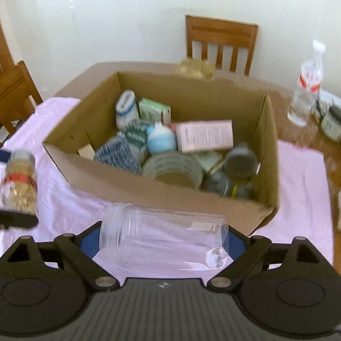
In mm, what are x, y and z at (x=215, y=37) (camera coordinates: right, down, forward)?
(242, -702, 830)

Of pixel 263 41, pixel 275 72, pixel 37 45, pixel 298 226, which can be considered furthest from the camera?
pixel 37 45

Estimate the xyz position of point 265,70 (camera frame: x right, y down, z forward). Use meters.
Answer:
(0.549, -0.580, 0.917)

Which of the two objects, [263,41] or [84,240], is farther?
[263,41]

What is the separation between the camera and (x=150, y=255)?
0.112m

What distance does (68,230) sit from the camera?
250 millimetres

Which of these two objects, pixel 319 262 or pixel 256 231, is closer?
pixel 319 262

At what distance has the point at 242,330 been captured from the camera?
3.3 centimetres

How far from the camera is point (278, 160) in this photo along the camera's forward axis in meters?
0.189

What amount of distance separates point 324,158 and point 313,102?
131mm

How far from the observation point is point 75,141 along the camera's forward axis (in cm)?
27.8

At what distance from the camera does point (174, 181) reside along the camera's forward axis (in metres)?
0.296

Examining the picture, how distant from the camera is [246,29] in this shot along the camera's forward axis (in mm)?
757

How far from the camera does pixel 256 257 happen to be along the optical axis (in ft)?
0.225

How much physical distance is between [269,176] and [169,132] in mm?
151

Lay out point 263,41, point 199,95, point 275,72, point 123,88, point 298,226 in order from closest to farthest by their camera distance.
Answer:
point 298,226 → point 199,95 → point 123,88 → point 263,41 → point 275,72

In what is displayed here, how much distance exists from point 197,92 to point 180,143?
116mm

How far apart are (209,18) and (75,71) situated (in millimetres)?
1076

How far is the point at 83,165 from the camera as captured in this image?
0.675 ft

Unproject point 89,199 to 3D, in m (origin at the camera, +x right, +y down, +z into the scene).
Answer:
(-0.126, 0.045, 0.281)

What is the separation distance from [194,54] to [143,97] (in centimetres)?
79.4

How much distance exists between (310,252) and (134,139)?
0.909 ft

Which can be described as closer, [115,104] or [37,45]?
[115,104]
